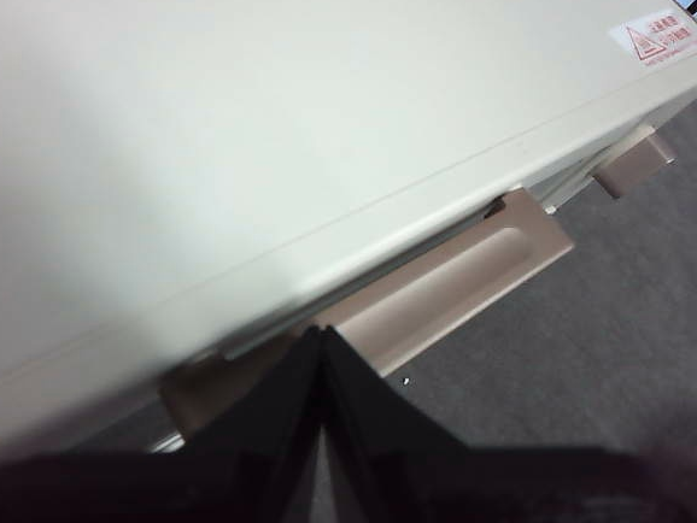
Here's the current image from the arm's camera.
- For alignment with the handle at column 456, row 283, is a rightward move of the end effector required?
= Yes.
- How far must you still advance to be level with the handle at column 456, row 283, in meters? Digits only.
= 0.039
